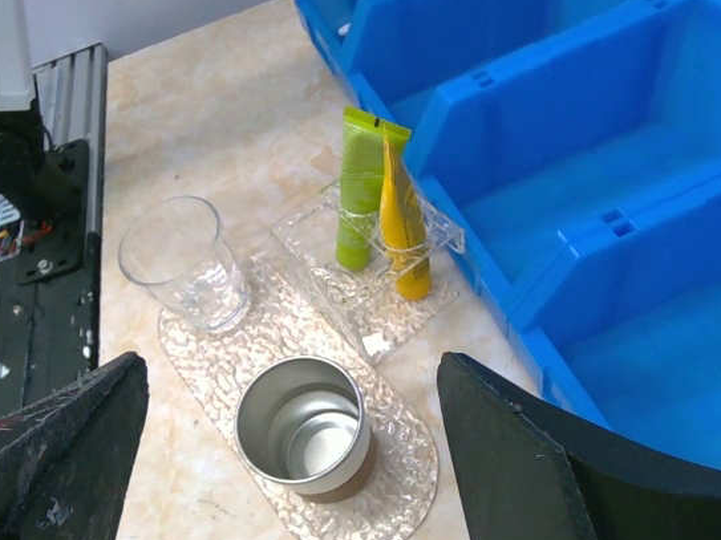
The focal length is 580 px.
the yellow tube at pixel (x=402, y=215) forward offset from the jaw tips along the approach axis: 19.0cm
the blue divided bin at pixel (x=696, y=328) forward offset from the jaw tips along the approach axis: 14.2cm
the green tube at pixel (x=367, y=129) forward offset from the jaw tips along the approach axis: 23.0cm
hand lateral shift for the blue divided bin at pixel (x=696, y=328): Right by 26.2cm
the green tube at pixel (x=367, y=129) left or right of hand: Right
